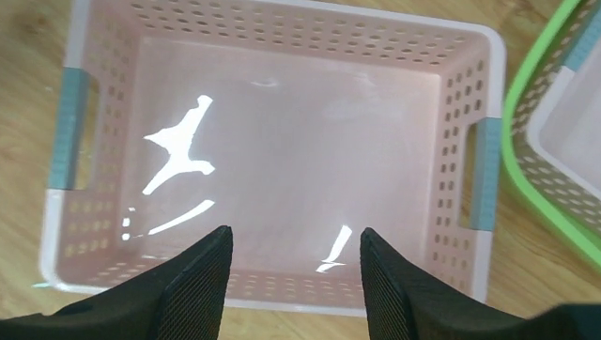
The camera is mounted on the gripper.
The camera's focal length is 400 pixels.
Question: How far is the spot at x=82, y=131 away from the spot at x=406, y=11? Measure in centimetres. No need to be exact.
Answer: 29 centimetres.

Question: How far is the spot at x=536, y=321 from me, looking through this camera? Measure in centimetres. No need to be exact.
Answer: 4 centimetres.

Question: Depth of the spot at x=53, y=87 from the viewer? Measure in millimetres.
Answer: 348 millimetres.

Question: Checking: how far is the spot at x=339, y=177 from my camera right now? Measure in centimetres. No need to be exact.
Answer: 36 centimetres.

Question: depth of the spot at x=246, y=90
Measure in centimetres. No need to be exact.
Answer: 36 centimetres.

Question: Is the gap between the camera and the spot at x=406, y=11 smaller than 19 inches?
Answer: Yes.

